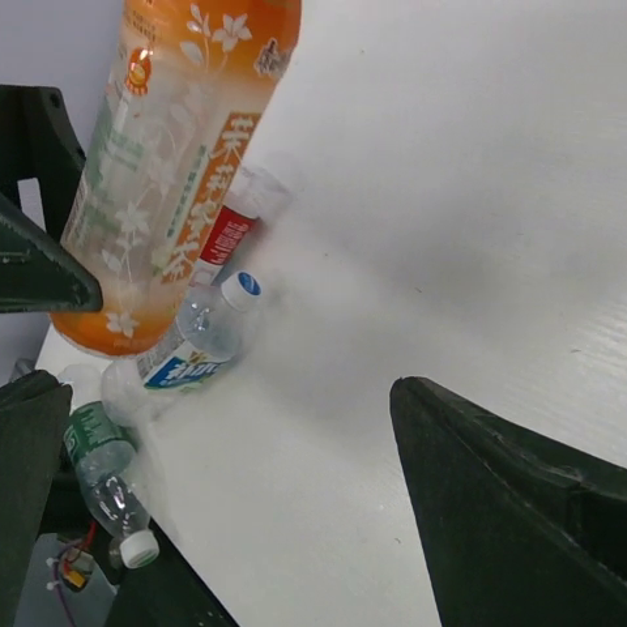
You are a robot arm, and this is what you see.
* **TCP to the white cap seen at (139, 549) along tool axis:** 3.3 inches
* **jaw tip to the bottle seen at (205, 48) distance:** 4.2 inches
* **lateral move to align with the white cap seen at (139, 549):** 3.5 inches left
